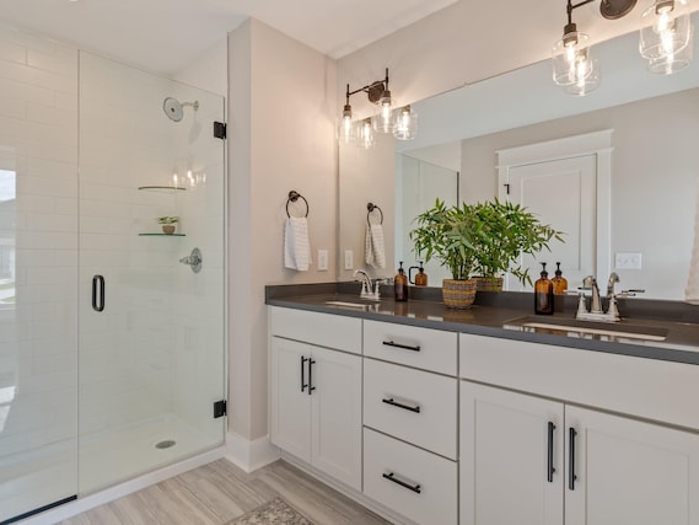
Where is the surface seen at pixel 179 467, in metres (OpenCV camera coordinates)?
(-0.90, 1.09, 2.07)

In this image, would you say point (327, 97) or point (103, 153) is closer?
point (103, 153)

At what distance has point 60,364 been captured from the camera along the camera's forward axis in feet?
6.84

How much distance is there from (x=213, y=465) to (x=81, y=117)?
6.54ft

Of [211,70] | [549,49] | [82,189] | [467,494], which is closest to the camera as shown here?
[467,494]

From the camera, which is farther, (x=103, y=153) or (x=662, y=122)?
(x=103, y=153)

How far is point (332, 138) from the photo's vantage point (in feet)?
8.38

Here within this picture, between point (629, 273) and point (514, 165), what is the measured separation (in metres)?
0.67

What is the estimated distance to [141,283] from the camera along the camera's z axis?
2329 millimetres

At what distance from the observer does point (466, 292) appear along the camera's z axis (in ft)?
5.90

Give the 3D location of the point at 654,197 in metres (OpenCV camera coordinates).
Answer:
(1.14, -0.24, 1.43)

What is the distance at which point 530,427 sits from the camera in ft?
3.88

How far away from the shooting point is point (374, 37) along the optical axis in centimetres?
231

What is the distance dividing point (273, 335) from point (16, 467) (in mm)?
1336

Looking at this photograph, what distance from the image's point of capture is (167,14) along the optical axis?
2.10m

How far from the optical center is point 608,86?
5.10ft

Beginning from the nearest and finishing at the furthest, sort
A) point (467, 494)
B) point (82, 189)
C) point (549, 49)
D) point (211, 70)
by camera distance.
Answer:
point (467, 494), point (549, 49), point (82, 189), point (211, 70)

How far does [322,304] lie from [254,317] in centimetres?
43

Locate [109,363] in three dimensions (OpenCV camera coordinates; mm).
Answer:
(-1368, 576, 2237)

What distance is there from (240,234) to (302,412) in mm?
1016

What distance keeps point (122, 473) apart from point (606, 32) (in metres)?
2.95

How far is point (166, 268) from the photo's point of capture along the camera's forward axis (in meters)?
2.46

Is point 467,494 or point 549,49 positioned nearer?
point 467,494
